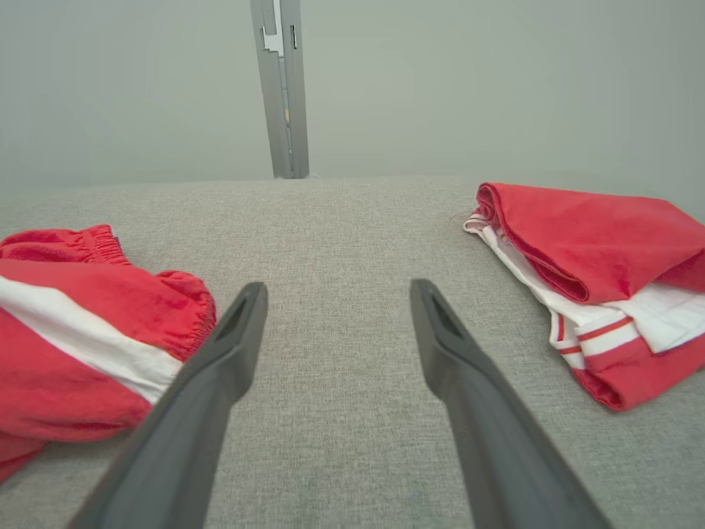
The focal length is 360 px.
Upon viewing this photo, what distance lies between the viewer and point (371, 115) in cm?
68.3

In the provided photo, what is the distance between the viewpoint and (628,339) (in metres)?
0.21

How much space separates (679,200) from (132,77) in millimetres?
1165

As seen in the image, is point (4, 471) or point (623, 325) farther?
point (623, 325)

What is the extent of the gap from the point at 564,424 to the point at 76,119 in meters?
0.84

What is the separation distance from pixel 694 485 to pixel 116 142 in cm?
85.8

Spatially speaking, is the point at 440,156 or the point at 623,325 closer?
the point at 623,325

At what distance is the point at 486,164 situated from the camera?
0.76 m

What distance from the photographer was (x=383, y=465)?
170 millimetres

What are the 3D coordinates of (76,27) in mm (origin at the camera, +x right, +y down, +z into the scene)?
(-454, -392, 542)

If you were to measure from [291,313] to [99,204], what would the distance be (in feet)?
0.93

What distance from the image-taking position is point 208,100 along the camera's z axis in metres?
0.63

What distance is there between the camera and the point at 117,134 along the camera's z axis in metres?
0.65

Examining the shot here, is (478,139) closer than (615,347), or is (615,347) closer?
(615,347)

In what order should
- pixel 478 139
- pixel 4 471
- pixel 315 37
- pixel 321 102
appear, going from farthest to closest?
1. pixel 478 139
2. pixel 321 102
3. pixel 315 37
4. pixel 4 471

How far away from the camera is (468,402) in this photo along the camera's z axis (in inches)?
2.86

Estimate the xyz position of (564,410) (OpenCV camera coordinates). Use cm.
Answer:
(11.2, 7.7, 19.5)

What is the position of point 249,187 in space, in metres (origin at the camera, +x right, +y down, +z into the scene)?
(-0.119, -0.089, 0.412)

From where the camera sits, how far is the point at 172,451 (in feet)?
0.19

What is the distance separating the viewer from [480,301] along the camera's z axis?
0.832ft

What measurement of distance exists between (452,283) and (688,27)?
75.6cm

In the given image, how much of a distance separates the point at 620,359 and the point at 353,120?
60.1 centimetres

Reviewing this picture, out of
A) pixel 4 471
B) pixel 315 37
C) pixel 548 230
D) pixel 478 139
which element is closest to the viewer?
pixel 4 471
